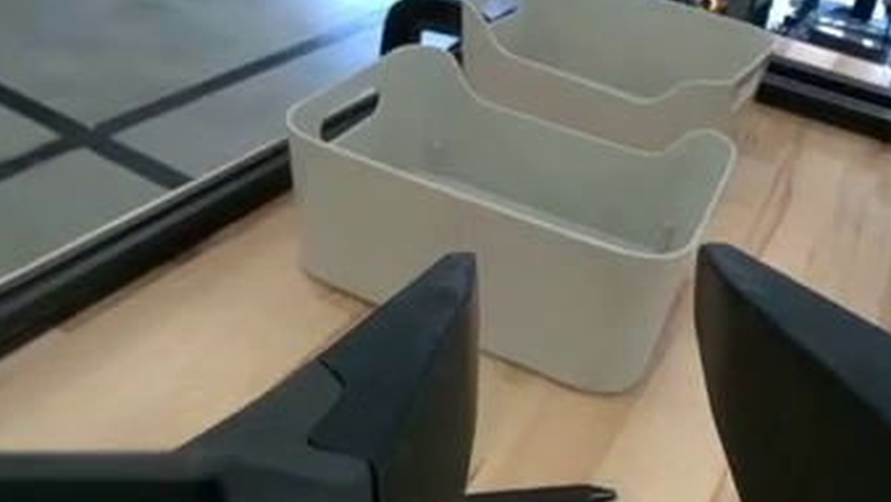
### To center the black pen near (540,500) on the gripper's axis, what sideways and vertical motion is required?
right 0.002 m / down 0.177 m

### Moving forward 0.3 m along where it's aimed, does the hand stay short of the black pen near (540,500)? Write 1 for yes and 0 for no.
0

